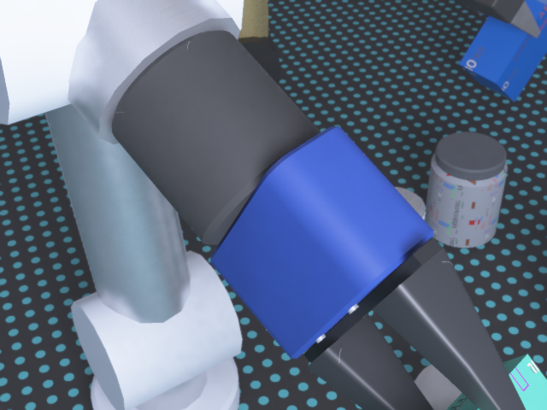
> From this vantage point, how far off is the jar at (466, 189)? (Unit: cm) No need to be exact. Return JSON.
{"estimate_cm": 95}
> What distance is the point at (435, 405) from the camera at? (Unit: cm) No need to be exact. Return JSON.
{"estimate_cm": 78}
> Tell me the depth offset from the point at (474, 227) to the point at (408, 85). (Unit: cm) No need to be exact. Return JSON.
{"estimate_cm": 32}
> Work out how far the point at (38, 334) is from the camera's viewpoint. (Unit: cm) No need to be exact. Return JSON.
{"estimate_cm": 92}
> Say whether the point at (520, 79) sits closer to the lens than the point at (123, 112) does. Return JSON.
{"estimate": false}
> need distance the jar at (466, 189) to the point at (435, 405)
(Unit: cm) No need to be exact. Return JSON.
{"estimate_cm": 27}
> Compute the depth of the point at (510, 120) in camera coordinates. (Unit: cm) No need to be exact. Return JSON.
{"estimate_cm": 122}
